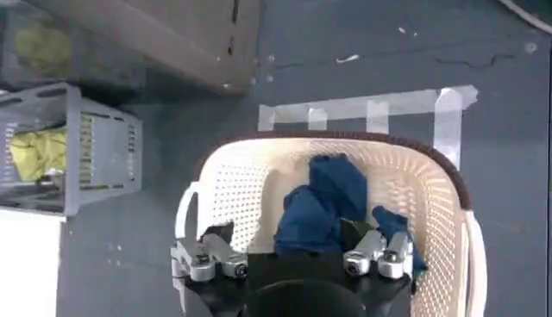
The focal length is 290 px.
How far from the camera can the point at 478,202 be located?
50.1cm

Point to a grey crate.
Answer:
(95, 154)

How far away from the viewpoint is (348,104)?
60.1 cm

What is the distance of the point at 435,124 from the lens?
0.535m

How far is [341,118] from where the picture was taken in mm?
606

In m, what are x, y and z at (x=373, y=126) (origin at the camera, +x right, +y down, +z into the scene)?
(0.198, -0.073, 0.579)

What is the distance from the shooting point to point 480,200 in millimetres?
499

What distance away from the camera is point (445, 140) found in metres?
0.527

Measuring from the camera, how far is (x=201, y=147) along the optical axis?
754 mm

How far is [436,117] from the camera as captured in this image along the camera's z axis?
0.533 m

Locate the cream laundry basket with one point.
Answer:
(251,186)
